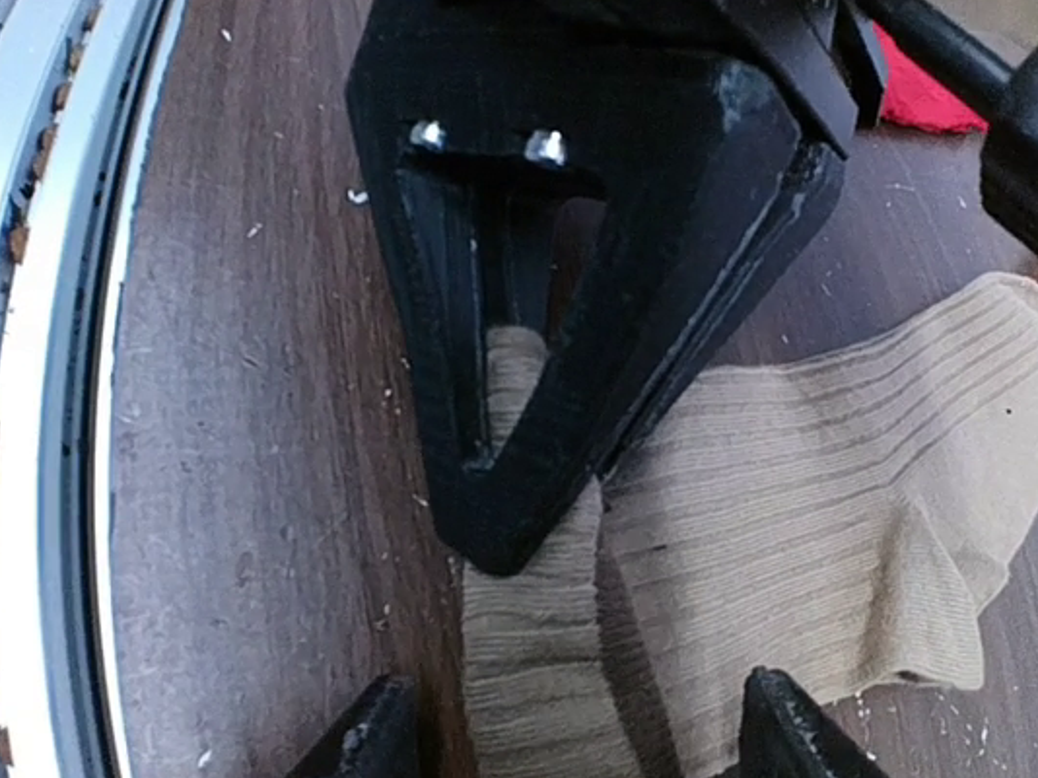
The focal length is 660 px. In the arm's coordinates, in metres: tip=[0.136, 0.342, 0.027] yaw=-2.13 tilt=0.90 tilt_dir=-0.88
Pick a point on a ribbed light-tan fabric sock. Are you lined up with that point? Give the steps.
Ribbed light-tan fabric sock: pixel (823, 516)
Spot straight below the gripper: (569, 707)
Gap right in the picture ≈ 0.069 m
Gap up in the picture ≈ 0.036 m
Picture right, in the arm's axes = (cos(yaw), sin(yaw)) = (cos(-2.13), sin(-2.13)) = (-0.531, -0.848)
Picture up, in the arm's axes = (-sin(yaw), cos(yaw)) = (0.848, -0.531)
Move = gap right × picture right + gap up × picture up = 0.069 × (-0.531, -0.848) + 0.036 × (0.848, -0.531) = (-0.006, -0.078) m
Target = tip + move = (0.136, 0.342) + (-0.006, -0.078) = (0.130, 0.264) m
Distance to move = √((-0.006)² + (-0.078)²) = 0.078 m
Lined up (within 0.02 m)? 0.078 ≥ 0.02, so no
